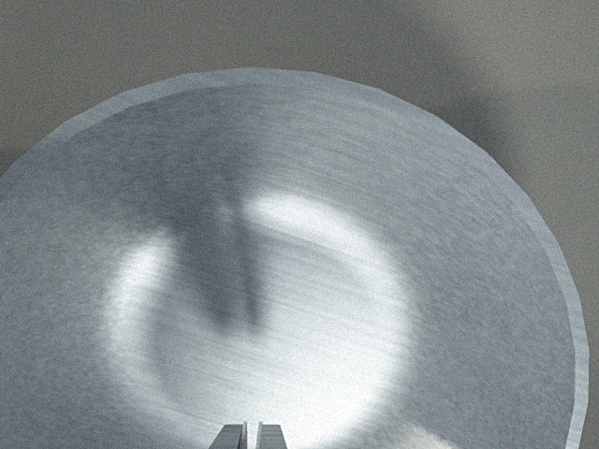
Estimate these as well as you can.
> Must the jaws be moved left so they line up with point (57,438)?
Yep.
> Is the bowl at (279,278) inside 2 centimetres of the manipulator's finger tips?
Nope.
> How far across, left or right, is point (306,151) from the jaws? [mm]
Probably 13 millimetres right.
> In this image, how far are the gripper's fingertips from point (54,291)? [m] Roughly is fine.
About 0.06 metres from point (54,291).
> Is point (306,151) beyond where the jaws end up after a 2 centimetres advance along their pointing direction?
Nope.
